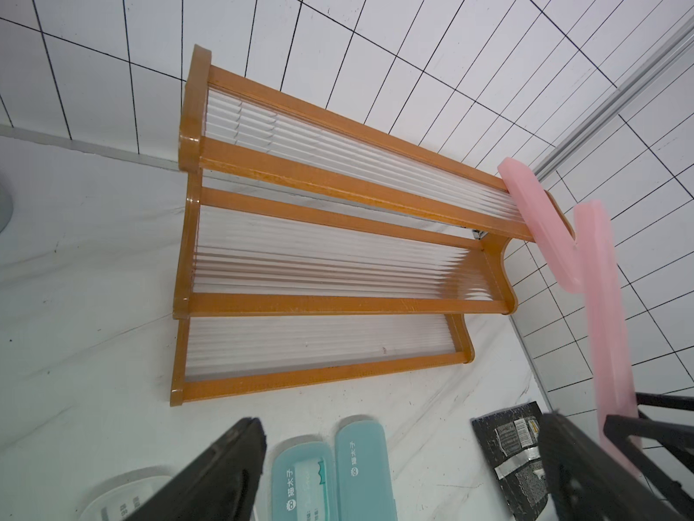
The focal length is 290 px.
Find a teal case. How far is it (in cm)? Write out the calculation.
Location: (365, 489)
Edge pixels: (337, 473), (389, 469)
Apparent span = √((389 - 337)² + (473 - 469)²) = 52 px
Real span ≈ 7.7 cm
Distance from the camera = focal length × real span / apparent span = 290 × 7.7 / 52 = 42.9 cm
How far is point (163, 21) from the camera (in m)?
0.352
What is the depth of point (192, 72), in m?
0.208
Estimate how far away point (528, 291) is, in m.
0.770
